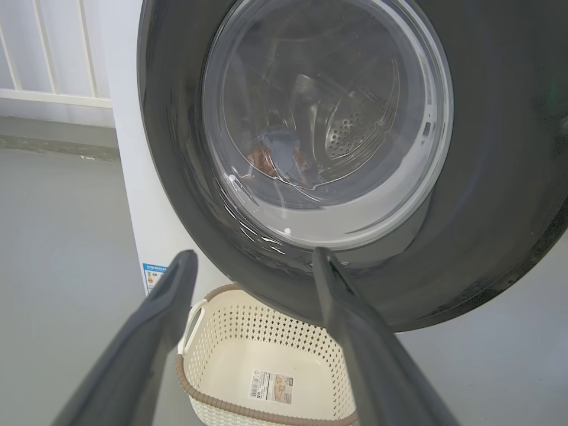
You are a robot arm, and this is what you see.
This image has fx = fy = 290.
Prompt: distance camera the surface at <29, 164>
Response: 109.5cm

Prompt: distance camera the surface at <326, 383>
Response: 54.2cm

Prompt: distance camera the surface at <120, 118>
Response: 40.2cm

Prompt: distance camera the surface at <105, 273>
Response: 69.2cm

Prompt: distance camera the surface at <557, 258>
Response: 104.0cm

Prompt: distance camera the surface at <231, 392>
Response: 50.5cm

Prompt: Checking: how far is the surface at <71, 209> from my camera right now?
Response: 89.3cm

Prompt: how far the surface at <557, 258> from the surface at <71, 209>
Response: 166.6cm

